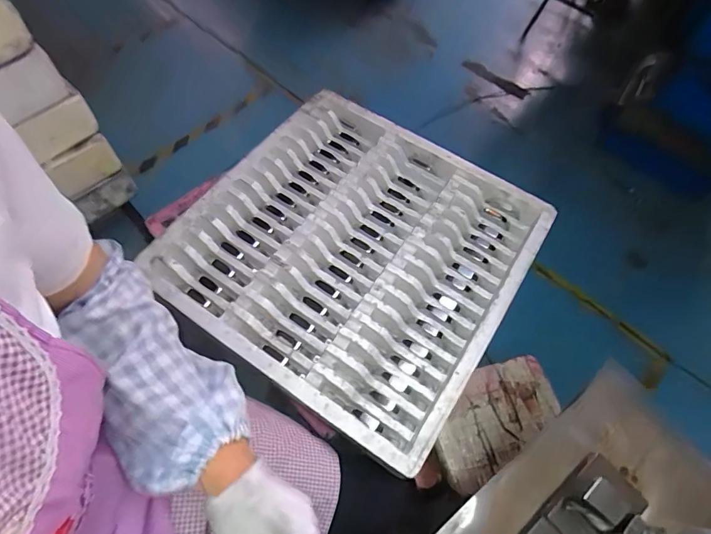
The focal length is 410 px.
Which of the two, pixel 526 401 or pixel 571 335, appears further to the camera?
pixel 571 335

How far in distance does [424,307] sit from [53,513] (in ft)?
1.814

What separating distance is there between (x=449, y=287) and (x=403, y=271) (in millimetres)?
93

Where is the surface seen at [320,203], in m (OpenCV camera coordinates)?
(-0.064, -0.117, 0.761)

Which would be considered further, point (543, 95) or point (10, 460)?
point (543, 95)

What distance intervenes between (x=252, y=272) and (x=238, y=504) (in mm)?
442

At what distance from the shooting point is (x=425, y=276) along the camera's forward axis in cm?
72.0

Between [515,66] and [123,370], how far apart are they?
8.540 feet

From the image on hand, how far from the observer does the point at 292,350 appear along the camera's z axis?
659mm

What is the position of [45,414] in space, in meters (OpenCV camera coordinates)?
(-0.191, 0.091, 0.256)

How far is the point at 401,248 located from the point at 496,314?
0.636 feet

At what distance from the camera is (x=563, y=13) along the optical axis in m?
2.148

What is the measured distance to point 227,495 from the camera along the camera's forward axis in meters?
0.334

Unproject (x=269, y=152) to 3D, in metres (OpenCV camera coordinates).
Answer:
(-0.169, -0.224, 0.815)

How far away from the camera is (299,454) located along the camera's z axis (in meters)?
0.580

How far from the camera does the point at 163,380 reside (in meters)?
0.376

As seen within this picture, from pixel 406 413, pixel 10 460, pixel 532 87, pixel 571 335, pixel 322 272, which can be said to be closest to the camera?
pixel 10 460

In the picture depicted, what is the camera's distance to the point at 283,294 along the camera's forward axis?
27.01 inches

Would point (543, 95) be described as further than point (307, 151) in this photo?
Yes

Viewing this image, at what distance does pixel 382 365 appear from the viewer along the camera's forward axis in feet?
2.164

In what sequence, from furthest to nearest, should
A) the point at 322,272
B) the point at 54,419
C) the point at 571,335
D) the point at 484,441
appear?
1. the point at 571,335
2. the point at 484,441
3. the point at 322,272
4. the point at 54,419

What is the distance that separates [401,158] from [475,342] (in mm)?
403

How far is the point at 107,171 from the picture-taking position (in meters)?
0.849
